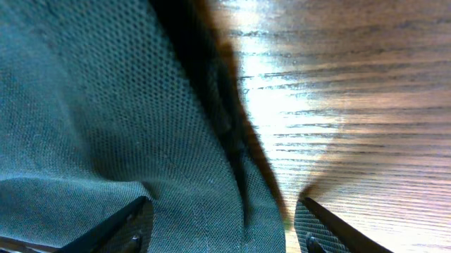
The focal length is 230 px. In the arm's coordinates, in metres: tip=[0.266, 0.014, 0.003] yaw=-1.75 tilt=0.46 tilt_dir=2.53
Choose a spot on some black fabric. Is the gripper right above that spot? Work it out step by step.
Black fabric: at (121, 126)
Going straight down, the gripper lands at: (223, 205)
Offset right in the image ≈ -0.034 m
Offset up in the image ≈ 0.040 m
Image right, in the arm's axes = (cos(yaw), sin(yaw)) = (cos(-1.75), sin(-1.75)) = (-0.178, -0.984)
Image up, in the arm's axes = (-sin(yaw), cos(yaw)) = (0.984, -0.178)
Move = offset right * image right + offset up * image up = -0.034 * (-0.178, -0.984) + 0.040 * (0.984, -0.178) = (0.045, 0.026) m
Goal = tip + move = (0.266, 0.014) + (0.045, 0.026) = (0.311, 0.040) m
Length of the move = sqrt(0.045^2 + 0.026^2) = 0.052 m
Lined up (within 0.02 m)? 0.052 >= 0.02, so no
